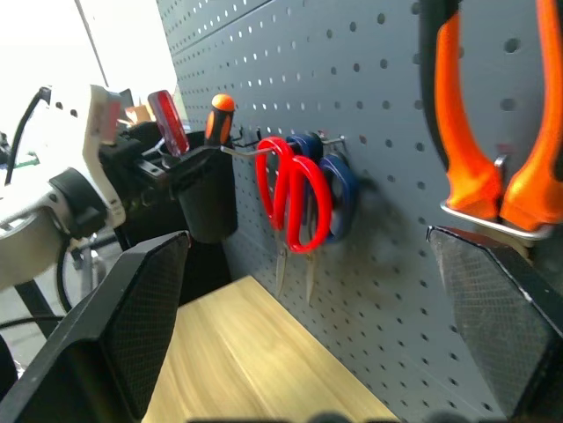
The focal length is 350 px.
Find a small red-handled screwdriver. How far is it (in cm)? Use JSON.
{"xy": [220, 119], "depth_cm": 33.6}
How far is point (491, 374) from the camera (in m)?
0.076
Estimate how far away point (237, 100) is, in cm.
40.0
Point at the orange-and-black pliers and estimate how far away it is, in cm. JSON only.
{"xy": [532, 198], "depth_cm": 12.6}
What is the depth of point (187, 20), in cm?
45.8
